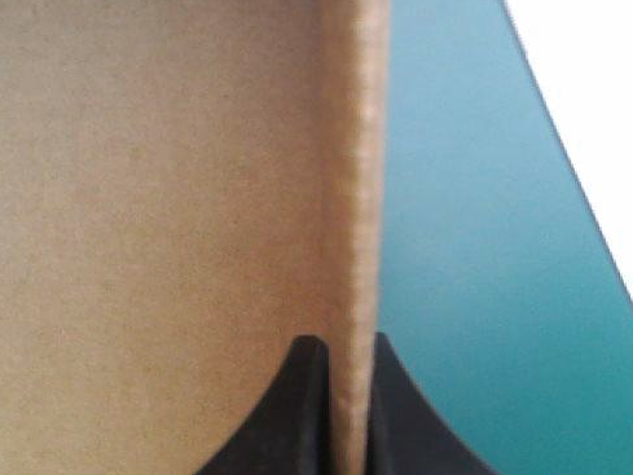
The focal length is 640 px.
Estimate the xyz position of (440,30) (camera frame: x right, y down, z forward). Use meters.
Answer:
(0.046, -0.077, 0.234)

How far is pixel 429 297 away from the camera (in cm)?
24.7

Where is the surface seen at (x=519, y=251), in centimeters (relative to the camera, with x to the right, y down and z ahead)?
(7.9, 0.5, 24.7)

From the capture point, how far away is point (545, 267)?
9.81 inches

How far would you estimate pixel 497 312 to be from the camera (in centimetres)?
25.0

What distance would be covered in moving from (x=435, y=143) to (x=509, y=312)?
73 mm

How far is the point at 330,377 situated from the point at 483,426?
17.5cm

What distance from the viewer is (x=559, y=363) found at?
10.01 inches

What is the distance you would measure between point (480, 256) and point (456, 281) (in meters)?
0.013

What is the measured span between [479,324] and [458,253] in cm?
3.0

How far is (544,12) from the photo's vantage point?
0.271 m

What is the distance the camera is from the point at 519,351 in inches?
9.93

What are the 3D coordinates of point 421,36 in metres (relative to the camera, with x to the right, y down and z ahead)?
(0.039, -0.074, 0.233)

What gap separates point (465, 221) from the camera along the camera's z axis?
0.799 ft

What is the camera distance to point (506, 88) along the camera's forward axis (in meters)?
0.240

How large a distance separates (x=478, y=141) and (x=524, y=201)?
30mm

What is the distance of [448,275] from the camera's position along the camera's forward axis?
0.807ft
